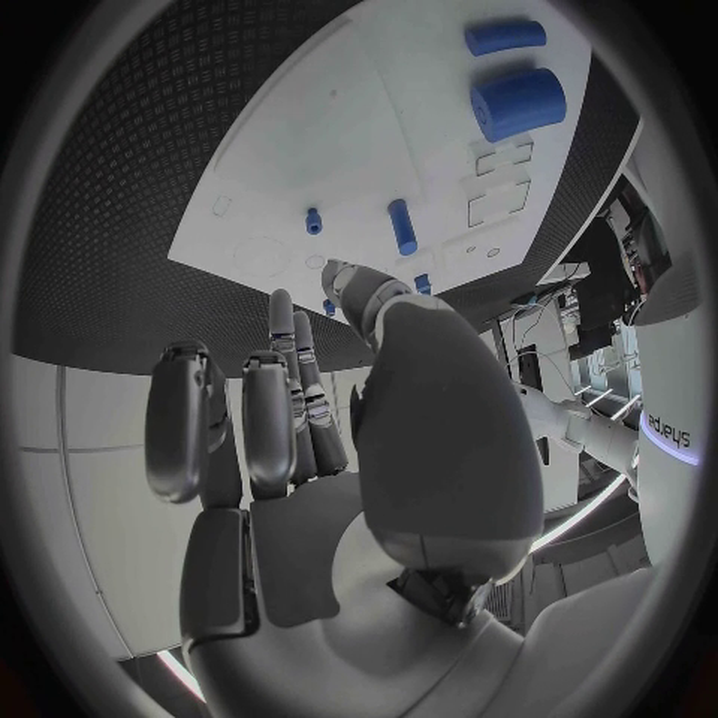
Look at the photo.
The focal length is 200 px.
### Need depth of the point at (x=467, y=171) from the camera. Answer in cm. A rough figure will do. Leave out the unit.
14

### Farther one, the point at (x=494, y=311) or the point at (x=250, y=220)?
point at (x=494, y=311)

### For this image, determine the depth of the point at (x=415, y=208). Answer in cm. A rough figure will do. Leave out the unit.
18

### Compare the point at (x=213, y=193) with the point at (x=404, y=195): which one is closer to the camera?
point at (x=213, y=193)

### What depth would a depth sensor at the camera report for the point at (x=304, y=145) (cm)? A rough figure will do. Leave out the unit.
11

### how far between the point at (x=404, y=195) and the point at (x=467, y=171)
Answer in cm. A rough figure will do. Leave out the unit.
6

